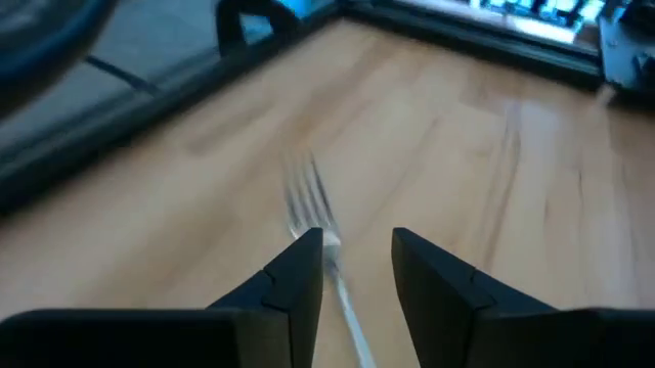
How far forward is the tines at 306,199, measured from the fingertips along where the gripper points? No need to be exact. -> 11 cm
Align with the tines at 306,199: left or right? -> Left
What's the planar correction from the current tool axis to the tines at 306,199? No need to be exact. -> Left by 3 cm, down by 3 cm
